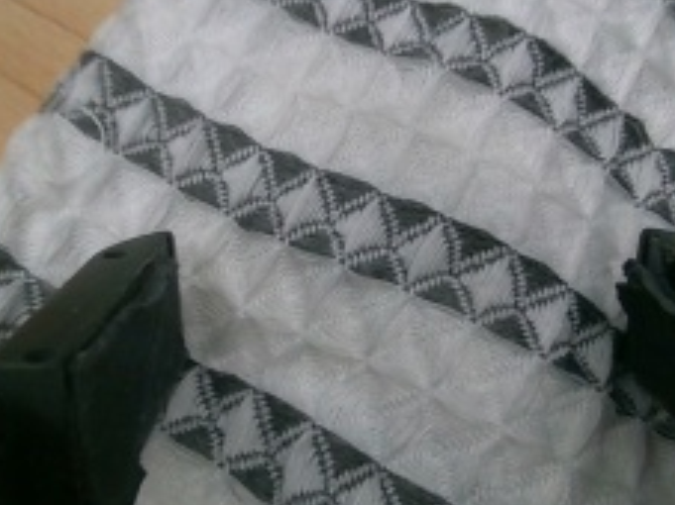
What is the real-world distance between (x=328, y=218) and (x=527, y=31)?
4.9cm

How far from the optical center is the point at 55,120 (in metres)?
0.10

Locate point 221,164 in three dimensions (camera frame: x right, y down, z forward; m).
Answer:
(-0.018, -0.014, 0.100)

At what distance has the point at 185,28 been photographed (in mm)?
111

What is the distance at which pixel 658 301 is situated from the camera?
0.08m

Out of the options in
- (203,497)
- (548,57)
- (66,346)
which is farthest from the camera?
(548,57)

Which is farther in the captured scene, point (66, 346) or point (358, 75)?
point (358, 75)

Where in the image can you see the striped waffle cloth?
(495, 164)

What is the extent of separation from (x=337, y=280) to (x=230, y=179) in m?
0.02

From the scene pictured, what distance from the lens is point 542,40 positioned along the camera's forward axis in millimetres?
109

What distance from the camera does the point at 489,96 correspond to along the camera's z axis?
10.3cm

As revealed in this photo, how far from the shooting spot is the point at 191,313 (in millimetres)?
94

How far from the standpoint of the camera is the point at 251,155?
0.10 m

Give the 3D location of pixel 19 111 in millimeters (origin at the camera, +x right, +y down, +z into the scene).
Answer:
(-60, -27, 121)

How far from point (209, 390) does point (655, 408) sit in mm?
62

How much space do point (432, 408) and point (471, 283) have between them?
0.02 m

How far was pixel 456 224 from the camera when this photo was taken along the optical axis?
0.10 meters

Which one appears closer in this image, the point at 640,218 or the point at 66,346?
the point at 66,346
